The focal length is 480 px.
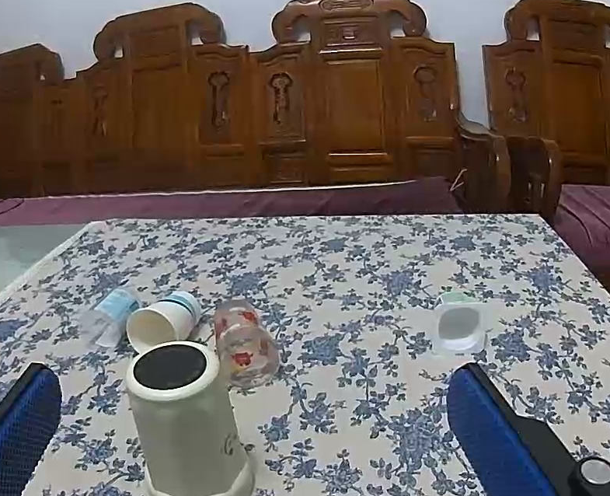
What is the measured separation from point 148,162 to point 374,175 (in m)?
0.816

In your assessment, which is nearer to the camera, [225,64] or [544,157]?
[544,157]

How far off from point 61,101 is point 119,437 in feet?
5.534

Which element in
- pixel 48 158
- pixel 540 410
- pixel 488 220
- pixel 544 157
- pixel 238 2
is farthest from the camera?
pixel 48 158

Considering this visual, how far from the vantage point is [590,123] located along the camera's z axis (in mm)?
1433

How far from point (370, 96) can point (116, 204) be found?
3.052 feet

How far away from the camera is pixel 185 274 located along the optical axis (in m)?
0.760

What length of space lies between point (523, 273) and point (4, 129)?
203.1cm

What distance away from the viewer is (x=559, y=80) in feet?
4.666

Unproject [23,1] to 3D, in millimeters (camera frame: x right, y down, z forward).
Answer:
(-1185, -1070, 1597)

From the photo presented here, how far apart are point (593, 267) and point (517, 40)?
34.51 inches

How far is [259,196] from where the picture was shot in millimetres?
1514

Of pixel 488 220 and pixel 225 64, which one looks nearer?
pixel 488 220

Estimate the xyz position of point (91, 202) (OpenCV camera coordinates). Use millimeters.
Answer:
(-756, -161, 1577)

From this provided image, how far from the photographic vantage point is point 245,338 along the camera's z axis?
494 mm

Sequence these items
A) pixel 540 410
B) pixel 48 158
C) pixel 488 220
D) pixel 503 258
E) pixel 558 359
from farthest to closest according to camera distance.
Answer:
pixel 48 158, pixel 488 220, pixel 503 258, pixel 558 359, pixel 540 410

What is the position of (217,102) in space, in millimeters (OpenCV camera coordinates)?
(-300, -512, 1607)

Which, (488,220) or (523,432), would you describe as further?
(488,220)

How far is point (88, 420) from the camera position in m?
0.443

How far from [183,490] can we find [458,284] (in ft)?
1.621

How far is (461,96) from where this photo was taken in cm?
155.2

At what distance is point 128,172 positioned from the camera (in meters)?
1.703

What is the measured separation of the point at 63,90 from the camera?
5.515ft
